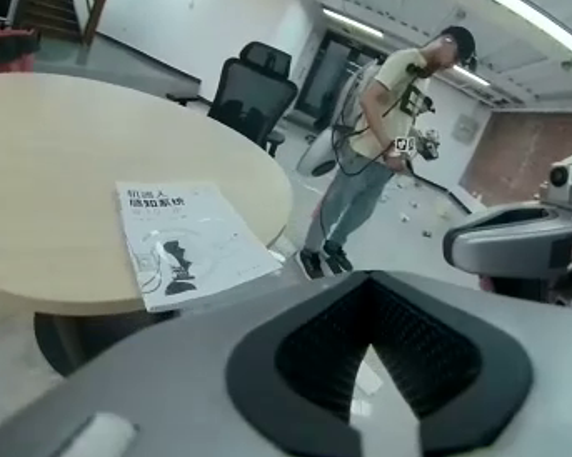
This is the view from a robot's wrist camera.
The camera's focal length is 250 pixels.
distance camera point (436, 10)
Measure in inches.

about 87.0in

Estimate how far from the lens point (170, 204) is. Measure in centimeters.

about 43.9cm

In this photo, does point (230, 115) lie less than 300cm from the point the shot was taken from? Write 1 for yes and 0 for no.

1

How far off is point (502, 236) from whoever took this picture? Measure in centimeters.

about 11.9cm

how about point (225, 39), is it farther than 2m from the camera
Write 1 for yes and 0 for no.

1

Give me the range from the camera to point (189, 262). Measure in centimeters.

about 35.6cm

